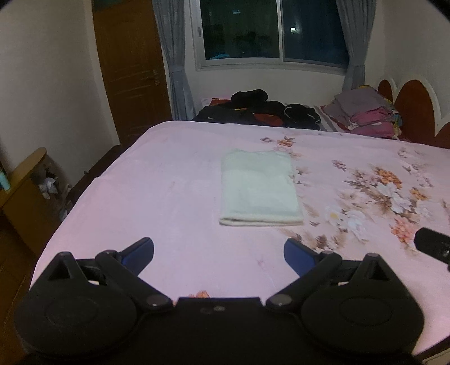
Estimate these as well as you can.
Question: How wide must the gripper open to fit around the pale cream garment, in inches?
Answer: 7.2in.

Question: which of the pale cream garment and the pink floral bedsheet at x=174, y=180 does the camera see from farther away
Answer: The pink floral bedsheet.

Question: How far do you reckon the pale cream garment at x=260, y=189 is from the pink floral bedsheet, in inches?
Answer: 9.5in.

